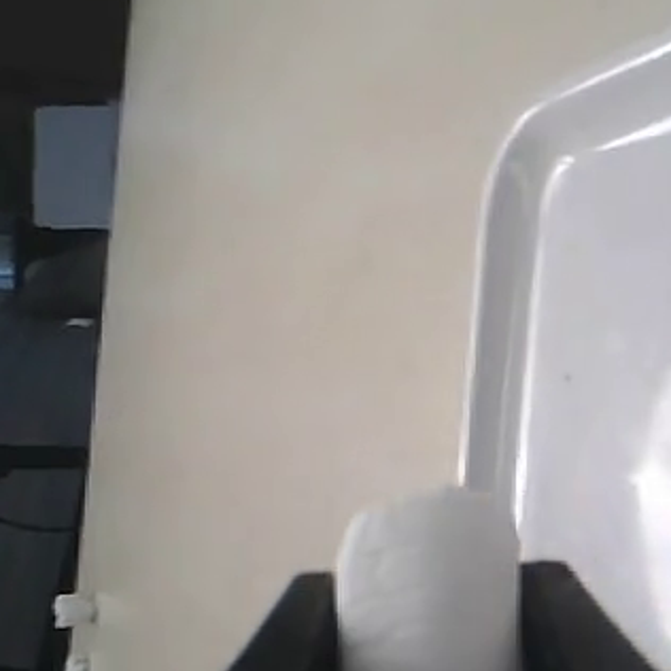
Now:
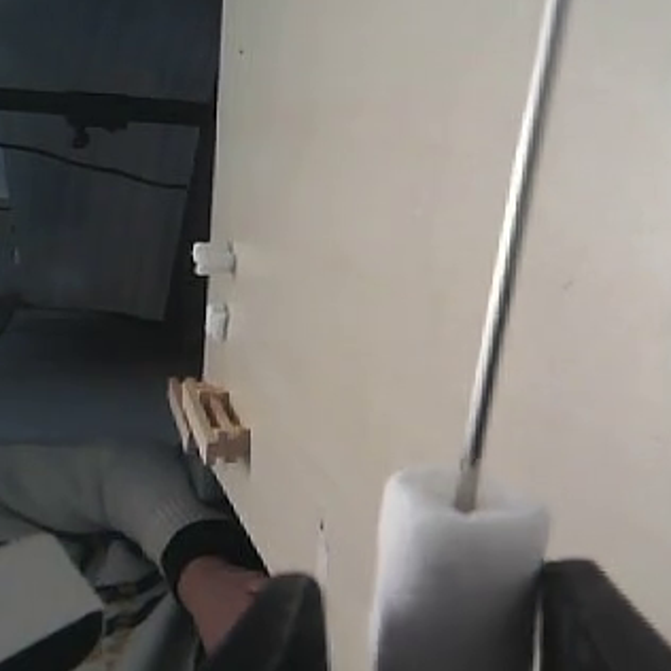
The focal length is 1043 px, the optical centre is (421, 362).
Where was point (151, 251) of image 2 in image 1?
[27, 598]
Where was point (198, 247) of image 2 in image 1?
[61, 599]
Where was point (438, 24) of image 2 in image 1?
[257, 410]
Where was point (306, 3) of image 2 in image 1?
[163, 381]
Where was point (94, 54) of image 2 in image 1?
out of view
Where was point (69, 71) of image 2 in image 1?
out of view
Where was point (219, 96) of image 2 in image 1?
[91, 454]
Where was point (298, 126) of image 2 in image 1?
[153, 486]
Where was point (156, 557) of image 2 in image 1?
out of view
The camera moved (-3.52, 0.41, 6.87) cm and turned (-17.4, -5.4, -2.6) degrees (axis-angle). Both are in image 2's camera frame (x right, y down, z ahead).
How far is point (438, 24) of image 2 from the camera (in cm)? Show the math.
Match in image 1: (257, 410)
Lens distortion: small
With the camera's turn undone = (257, 410) rotated by (17.4, 5.4, 2.6) degrees = (359, 83)
Parallax in x = 359 - 438 = -79 px
Pixels from centre = 359 - 421 = -62 px
Depth = (focal length · move right - pixels from centre · move ahead) / parallax = (1043 · (-3.52) - (-62) · 6.87) / (-79) = (-3671.36 - (-425.94)) / (-79) = -3245.42 / (-79) = 41.1 cm
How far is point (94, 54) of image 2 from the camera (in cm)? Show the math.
Match in image 1: out of view, so can't triangulate
Estimated depth ≈ 167.4 cm
